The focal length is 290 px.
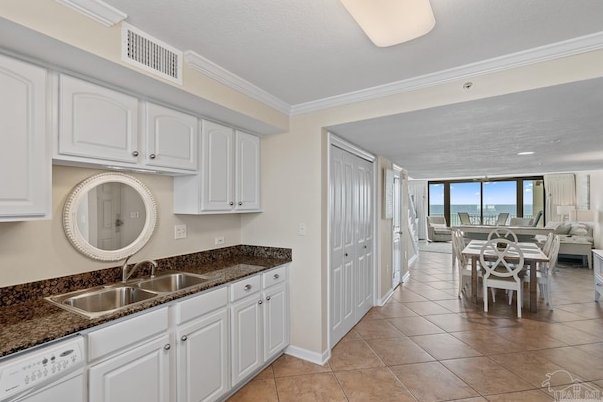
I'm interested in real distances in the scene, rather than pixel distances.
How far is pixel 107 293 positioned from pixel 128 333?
0.55m

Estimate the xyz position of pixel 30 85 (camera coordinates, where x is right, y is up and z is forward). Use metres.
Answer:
(-1.30, 0.55, 1.39)

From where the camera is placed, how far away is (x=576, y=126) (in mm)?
2852

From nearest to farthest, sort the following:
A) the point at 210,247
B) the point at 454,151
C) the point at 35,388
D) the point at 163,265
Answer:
1. the point at 35,388
2. the point at 163,265
3. the point at 210,247
4. the point at 454,151

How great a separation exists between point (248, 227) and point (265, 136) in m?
0.97

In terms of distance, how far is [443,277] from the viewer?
5.70 metres

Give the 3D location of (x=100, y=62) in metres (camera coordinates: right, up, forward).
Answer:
(-1.02, 0.70, 1.48)

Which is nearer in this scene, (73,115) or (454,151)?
(73,115)

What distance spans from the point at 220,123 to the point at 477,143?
3.03m

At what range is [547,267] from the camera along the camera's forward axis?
4.06 metres

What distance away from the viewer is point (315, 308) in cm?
271

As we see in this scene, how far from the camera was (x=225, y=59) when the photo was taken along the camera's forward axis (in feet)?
6.33

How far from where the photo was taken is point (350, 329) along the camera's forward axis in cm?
338

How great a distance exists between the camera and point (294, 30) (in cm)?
161

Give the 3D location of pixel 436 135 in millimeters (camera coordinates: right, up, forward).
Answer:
(1392, 675, 3063)

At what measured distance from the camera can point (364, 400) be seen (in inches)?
87.1

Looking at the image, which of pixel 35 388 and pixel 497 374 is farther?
pixel 497 374

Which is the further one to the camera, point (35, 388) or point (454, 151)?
point (454, 151)

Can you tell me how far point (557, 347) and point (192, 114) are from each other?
4058 millimetres

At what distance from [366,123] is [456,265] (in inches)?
220

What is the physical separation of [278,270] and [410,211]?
6.48 m

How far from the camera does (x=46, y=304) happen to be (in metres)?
1.56

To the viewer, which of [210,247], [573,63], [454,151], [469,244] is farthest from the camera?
[469,244]
